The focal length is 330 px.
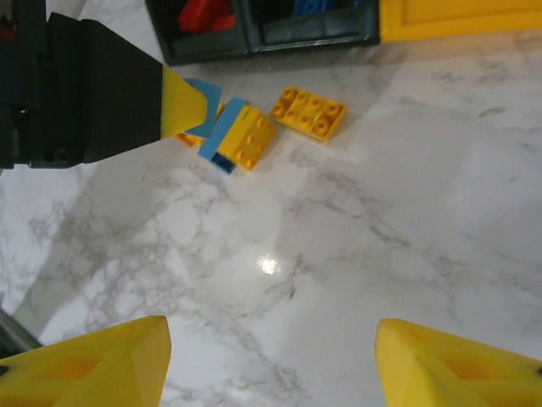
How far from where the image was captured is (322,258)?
0.249 m

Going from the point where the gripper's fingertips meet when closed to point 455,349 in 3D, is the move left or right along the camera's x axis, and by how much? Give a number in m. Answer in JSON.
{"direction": "right", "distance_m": 0.039}

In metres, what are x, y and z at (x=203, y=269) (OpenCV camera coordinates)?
(-0.060, 0.056, 0.299)

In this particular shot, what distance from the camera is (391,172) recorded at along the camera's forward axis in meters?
0.245

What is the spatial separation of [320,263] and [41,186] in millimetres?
448

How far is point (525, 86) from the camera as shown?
219 mm

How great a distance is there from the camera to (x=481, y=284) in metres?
0.197

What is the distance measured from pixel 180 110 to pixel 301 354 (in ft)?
0.589

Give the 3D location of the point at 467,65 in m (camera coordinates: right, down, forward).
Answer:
(0.144, -0.103, 0.242)

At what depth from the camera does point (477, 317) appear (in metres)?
0.193

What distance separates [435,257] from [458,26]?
154 millimetres

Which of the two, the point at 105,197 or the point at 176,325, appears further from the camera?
the point at 105,197

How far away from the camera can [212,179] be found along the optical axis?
0.328 m

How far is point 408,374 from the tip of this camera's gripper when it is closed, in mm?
36

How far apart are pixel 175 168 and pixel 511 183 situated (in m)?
0.296

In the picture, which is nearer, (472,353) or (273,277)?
(472,353)

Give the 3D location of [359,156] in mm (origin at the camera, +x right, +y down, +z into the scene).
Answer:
(69, -39, 261)

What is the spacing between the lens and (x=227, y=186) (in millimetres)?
315

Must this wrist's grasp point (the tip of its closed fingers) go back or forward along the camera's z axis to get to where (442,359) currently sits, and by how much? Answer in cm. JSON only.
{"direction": "back", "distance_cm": 2.4}

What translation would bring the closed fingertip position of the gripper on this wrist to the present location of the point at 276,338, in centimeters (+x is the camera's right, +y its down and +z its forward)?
(0.4, 6.2, 15.4)

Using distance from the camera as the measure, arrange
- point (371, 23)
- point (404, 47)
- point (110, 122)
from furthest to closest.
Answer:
point (404, 47) → point (371, 23) → point (110, 122)

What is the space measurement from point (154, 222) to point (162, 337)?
27.6 centimetres

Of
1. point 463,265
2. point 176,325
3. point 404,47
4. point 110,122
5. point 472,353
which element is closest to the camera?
point 472,353

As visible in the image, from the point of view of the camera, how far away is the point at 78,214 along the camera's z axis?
1.376 feet

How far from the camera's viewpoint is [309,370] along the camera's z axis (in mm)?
229

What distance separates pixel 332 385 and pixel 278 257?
98 millimetres

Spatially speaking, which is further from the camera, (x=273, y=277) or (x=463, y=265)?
(x=273, y=277)
